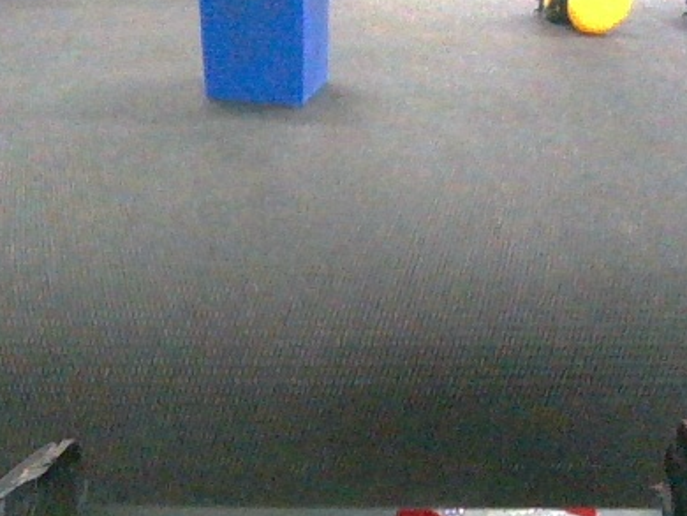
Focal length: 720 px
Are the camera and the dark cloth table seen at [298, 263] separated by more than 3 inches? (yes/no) yes
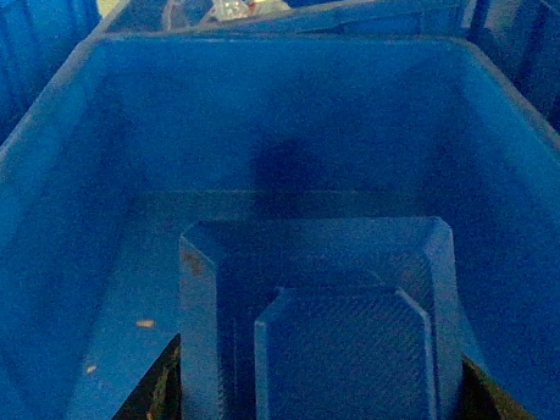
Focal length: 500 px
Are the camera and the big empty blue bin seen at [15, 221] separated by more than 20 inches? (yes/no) no
